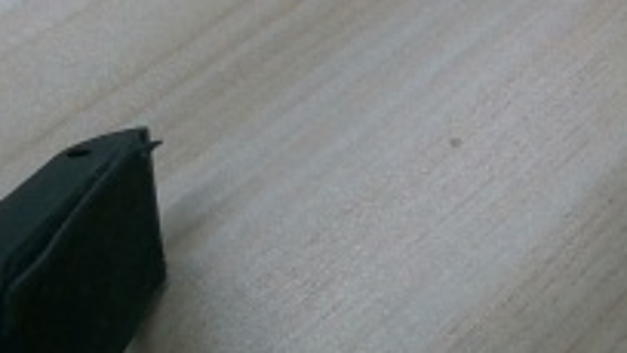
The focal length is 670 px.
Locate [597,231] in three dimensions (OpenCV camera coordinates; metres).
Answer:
(0.045, 0.009, 0.103)

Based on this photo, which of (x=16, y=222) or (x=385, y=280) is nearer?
(x=16, y=222)

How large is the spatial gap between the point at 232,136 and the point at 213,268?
2.3 cm

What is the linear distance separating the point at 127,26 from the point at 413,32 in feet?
0.174

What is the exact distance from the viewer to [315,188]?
0.360 feet

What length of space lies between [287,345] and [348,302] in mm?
11

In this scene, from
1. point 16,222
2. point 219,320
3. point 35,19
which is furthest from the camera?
point 35,19

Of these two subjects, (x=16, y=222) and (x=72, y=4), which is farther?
(x=72, y=4)

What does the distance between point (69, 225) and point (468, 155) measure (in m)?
0.065

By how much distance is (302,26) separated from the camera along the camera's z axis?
12.3cm

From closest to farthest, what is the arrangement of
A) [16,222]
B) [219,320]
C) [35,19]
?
[16,222], [219,320], [35,19]

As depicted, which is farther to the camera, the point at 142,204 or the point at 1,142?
the point at 1,142

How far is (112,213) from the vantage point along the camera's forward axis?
0.078 metres

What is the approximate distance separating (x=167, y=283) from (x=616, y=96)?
3.19 inches

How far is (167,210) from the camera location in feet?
0.363

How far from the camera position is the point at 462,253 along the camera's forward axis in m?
0.103

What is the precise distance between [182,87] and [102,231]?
4.9 centimetres

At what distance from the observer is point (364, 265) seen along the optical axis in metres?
0.104

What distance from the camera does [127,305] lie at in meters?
0.083

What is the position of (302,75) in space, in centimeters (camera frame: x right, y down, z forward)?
(-0.2, -1.8, 11.8)

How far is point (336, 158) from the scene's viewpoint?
0.112m

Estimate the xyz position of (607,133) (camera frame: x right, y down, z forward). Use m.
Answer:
(0.050, -0.007, 0.109)

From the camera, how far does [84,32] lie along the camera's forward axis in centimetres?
12.6
